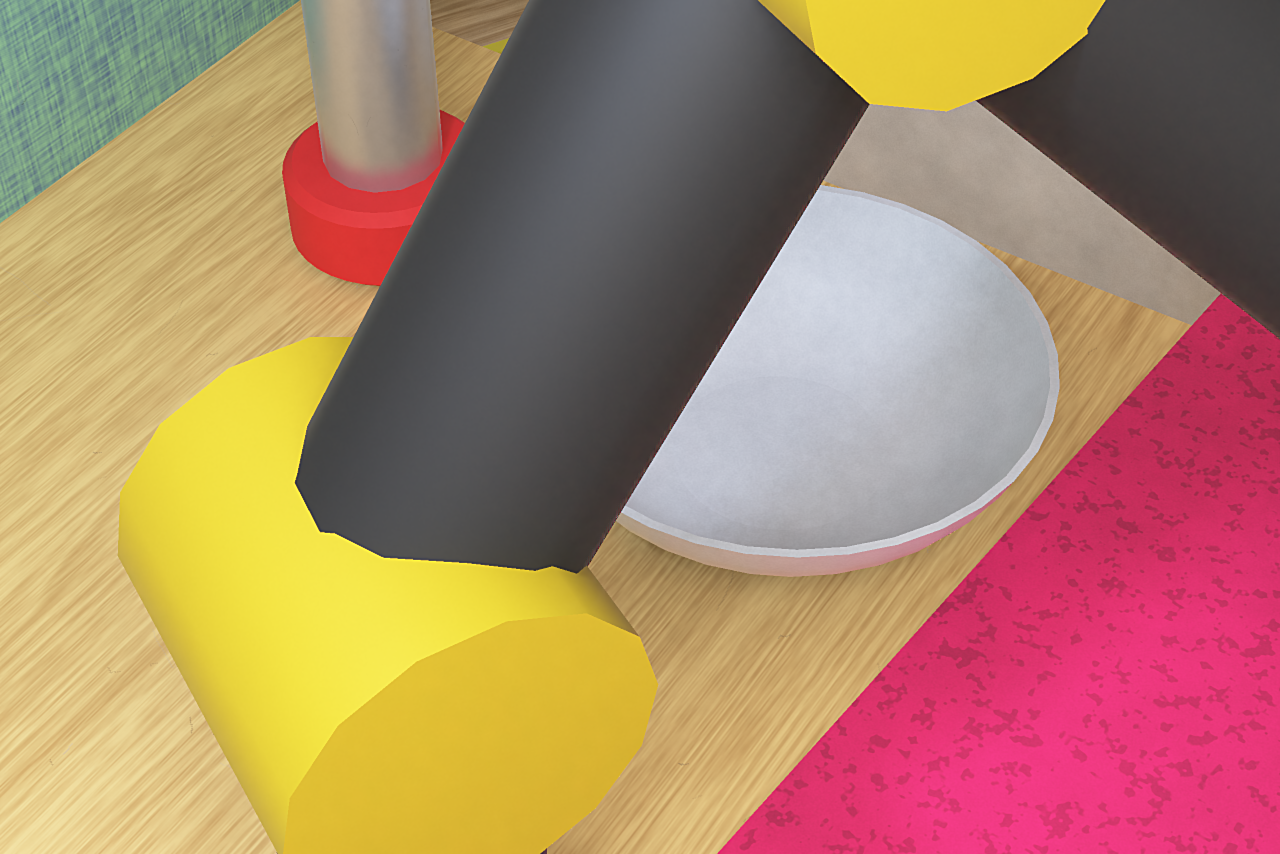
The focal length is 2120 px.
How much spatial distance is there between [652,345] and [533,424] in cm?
2.5

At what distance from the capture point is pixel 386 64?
730 mm

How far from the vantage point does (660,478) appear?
0.709 meters

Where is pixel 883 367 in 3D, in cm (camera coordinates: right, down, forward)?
(8.5, -2.1, 74.1)

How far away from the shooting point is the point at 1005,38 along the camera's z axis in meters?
0.345

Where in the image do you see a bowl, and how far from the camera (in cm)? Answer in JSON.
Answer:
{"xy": [855, 400], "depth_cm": 73.6}

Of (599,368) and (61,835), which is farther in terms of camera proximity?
(61,835)

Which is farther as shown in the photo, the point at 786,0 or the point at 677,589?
the point at 677,589

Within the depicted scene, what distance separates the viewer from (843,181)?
1248mm

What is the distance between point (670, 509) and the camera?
2.291 ft

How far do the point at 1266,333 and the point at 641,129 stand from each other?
47.2 cm

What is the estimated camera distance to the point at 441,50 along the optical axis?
0.890 metres

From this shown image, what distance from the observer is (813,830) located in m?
0.614

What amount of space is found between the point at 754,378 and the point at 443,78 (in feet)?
0.722

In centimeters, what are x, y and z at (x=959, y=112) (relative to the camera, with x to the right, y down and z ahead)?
(17.6, -17.3, 116.7)

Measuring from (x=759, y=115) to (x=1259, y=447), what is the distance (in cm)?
42.5

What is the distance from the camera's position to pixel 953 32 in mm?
338
